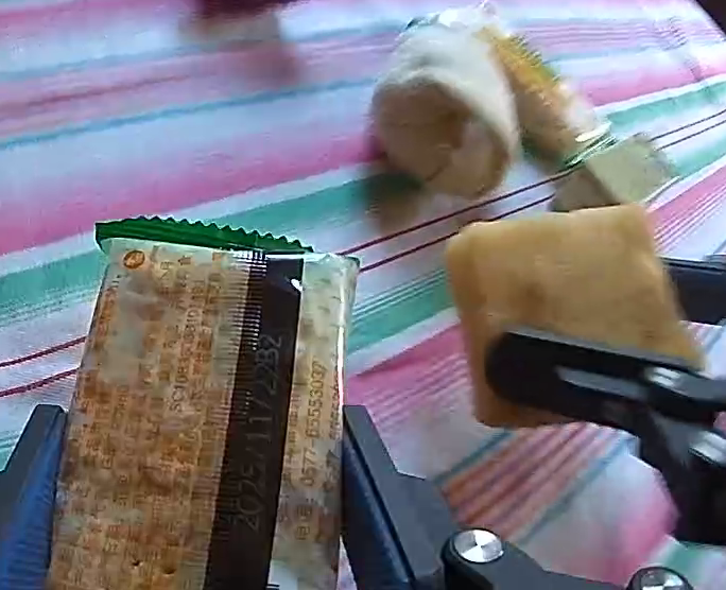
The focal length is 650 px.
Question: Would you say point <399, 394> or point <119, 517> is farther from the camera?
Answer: point <399, 394>

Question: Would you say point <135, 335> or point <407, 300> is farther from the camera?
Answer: point <407, 300>

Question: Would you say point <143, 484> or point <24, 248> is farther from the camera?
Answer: point <24, 248>

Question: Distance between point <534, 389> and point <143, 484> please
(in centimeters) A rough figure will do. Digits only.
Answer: 10

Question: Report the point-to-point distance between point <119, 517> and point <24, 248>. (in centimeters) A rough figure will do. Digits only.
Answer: 10

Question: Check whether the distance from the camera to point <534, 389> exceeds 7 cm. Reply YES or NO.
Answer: YES.

